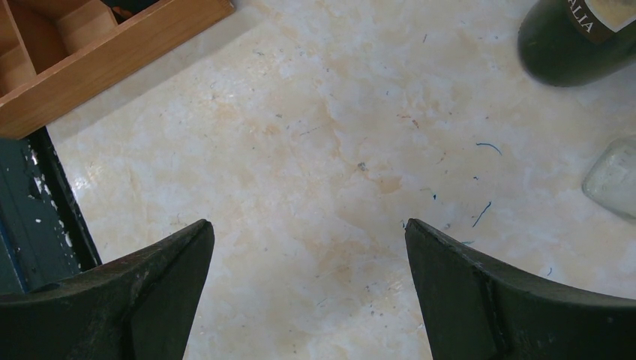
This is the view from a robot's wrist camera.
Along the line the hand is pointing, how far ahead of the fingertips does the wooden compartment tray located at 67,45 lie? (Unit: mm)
about 232 mm
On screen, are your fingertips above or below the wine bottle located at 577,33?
below
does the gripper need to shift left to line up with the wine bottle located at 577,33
no
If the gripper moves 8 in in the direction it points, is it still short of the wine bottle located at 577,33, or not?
no
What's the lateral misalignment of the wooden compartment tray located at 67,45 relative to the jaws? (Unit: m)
left 0.247 m
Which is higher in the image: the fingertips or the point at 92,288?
the fingertips
